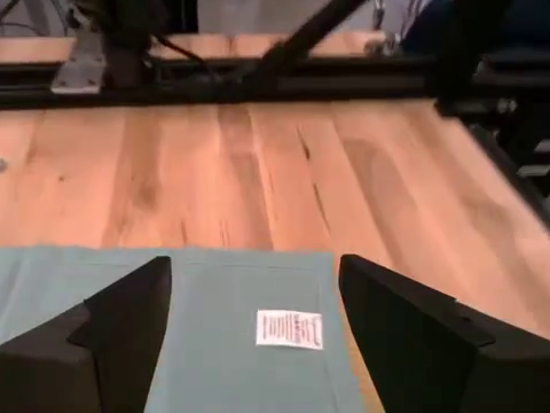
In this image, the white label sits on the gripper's right.
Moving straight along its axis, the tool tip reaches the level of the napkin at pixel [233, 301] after 12.4 cm.
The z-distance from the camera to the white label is 24.3 cm.
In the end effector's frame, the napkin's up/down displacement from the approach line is 9.1 cm down.
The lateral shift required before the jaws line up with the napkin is 0.5 cm left.
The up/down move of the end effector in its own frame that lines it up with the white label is 10.0 cm down.
